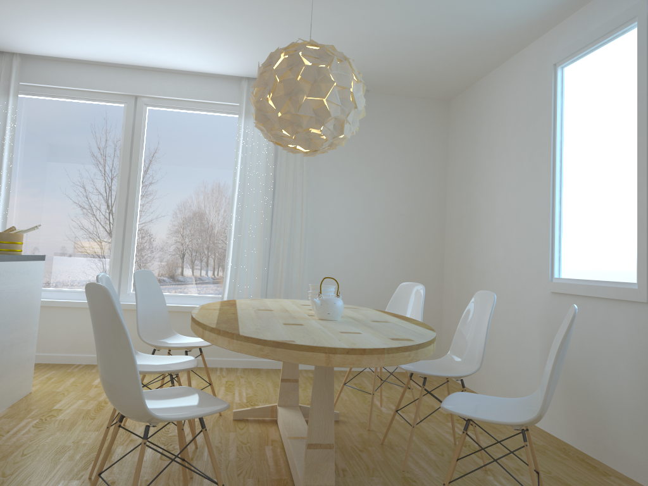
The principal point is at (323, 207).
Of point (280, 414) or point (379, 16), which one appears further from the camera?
point (379, 16)

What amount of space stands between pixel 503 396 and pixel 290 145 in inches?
102

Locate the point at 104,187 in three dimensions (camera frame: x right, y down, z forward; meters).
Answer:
(-2.03, -0.19, 5.17)

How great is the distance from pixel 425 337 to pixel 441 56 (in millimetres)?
2853

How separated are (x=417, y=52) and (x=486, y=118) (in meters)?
0.89

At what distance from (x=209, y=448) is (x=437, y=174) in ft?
13.5

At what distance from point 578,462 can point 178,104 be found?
4.29 metres

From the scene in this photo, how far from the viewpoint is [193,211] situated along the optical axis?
5285mm

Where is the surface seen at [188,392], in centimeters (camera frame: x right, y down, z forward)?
(-54, 73, 222)

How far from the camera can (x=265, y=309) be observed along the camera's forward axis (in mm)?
3142

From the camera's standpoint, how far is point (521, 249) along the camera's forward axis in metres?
4.09

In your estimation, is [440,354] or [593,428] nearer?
[593,428]

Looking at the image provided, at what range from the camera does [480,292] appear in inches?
126

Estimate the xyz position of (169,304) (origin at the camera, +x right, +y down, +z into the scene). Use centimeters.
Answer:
(-141, 88, 510)

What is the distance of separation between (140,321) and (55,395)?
42.4 inches

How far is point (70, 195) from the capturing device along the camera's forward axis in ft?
16.8

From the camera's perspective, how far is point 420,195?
5.56 metres

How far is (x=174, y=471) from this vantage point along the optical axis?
262cm

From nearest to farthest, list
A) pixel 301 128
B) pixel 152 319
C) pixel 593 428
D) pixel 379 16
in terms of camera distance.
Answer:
1. pixel 301 128
2. pixel 593 428
3. pixel 152 319
4. pixel 379 16

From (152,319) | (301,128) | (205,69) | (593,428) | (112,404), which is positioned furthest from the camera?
(205,69)

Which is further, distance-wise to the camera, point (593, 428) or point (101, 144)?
point (101, 144)

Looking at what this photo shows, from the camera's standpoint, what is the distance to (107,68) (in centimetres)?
518

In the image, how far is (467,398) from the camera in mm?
2393
